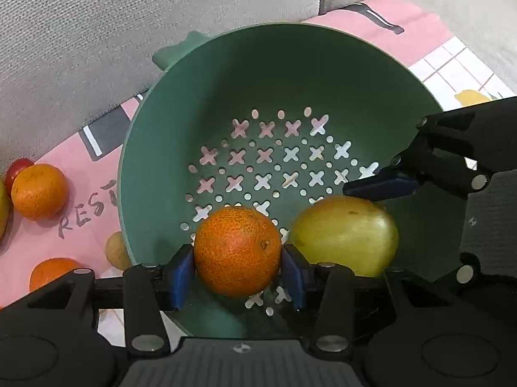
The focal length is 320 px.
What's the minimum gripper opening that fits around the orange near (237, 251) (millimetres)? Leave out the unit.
37
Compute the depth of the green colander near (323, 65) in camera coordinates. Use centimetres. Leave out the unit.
19.3
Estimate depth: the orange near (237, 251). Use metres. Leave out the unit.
0.122
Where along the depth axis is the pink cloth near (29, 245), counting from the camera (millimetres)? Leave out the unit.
181
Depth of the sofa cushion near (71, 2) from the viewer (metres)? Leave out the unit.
0.161
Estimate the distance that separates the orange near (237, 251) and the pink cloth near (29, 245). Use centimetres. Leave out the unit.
16.5
